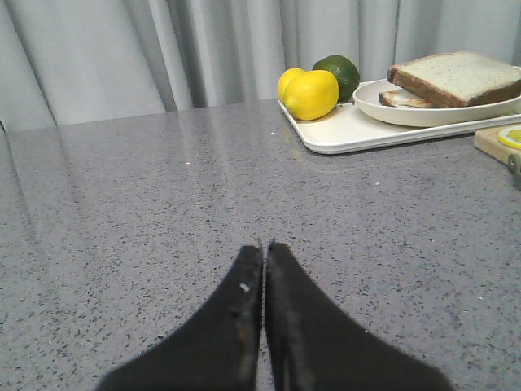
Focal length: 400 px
[request] To grasp the whole lemon at pixel x=312, y=93, what opening width is needed (cm)? Digits only.
[reply] 7.3
[request] I need to know which is nearer the camera, the wooden cutting board or the whole lemon at pixel x=312, y=93.
[reply] wooden cutting board
